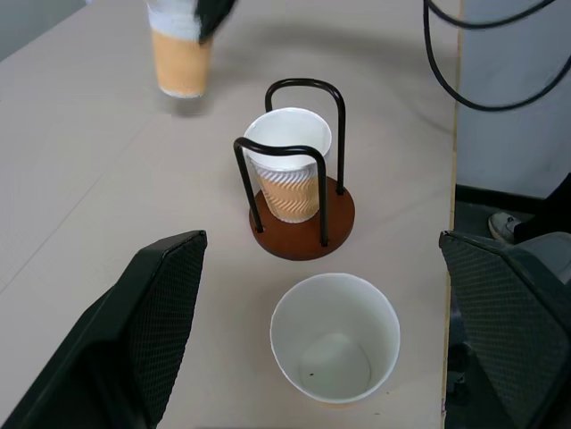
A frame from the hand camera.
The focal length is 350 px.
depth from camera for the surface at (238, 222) 36 cm from the camera.
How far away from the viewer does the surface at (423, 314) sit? I'd estimate 28 cm.
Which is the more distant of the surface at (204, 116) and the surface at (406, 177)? The surface at (204, 116) is deeper.
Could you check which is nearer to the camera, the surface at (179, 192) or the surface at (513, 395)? Should be the surface at (513, 395).
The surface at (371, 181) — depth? About 37 cm from the camera.
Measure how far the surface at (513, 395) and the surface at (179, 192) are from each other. My estimate is 37 cm.
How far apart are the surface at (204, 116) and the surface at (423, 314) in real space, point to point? Roughly 36 cm in a straight line.
